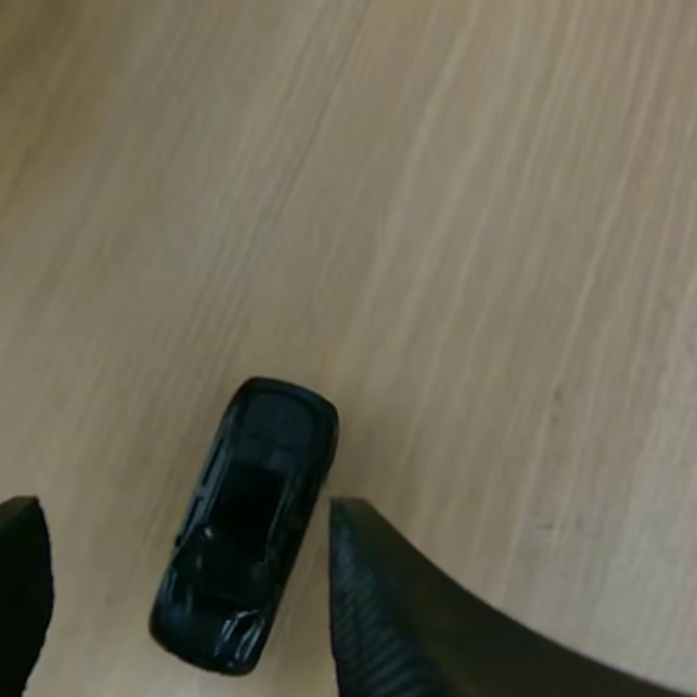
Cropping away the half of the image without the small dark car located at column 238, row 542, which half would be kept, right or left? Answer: Left.
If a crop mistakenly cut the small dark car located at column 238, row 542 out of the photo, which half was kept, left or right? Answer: Right.
